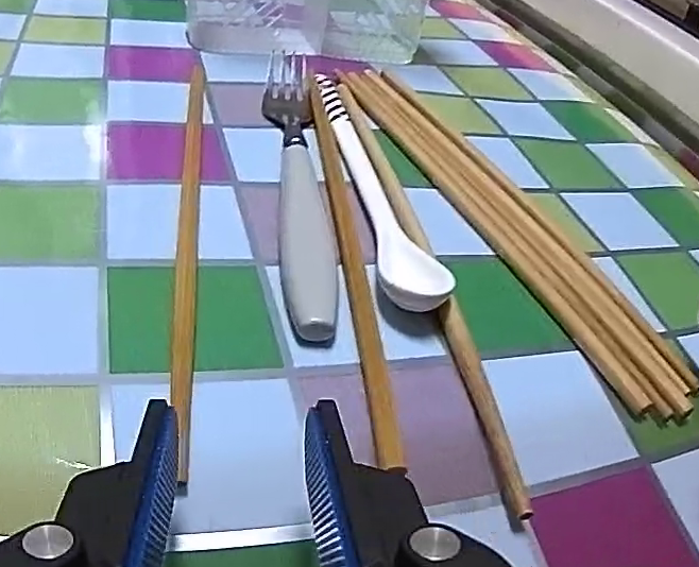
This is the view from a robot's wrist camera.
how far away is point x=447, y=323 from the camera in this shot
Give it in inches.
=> 8.0 in
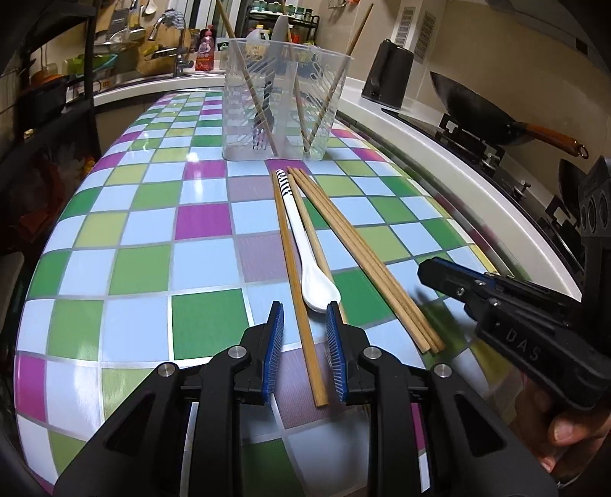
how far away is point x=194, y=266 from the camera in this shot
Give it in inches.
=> 6.0 in
